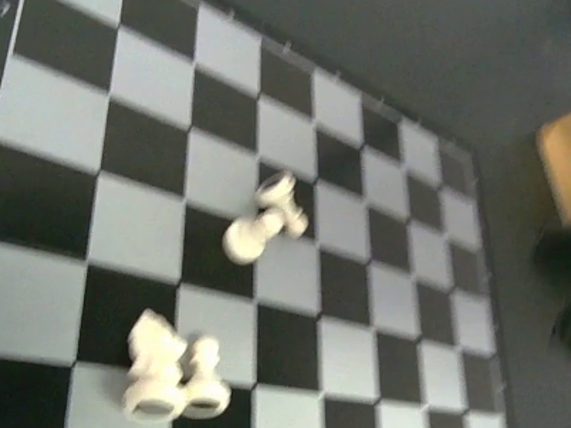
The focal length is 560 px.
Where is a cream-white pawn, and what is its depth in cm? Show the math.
Position in the image: (208, 396)
Edges: (205, 417), (213, 338)
Size in the image = √((213 − 205)² + (417 − 338)²) = 79 px
Physical size ≈ 2.6 cm
Distance = focal length × physical size ÷ size in the image = 560 × 2.6 ÷ 79 = 18.4 cm
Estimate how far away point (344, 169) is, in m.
0.27
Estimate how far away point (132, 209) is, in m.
0.19
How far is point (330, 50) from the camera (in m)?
0.32
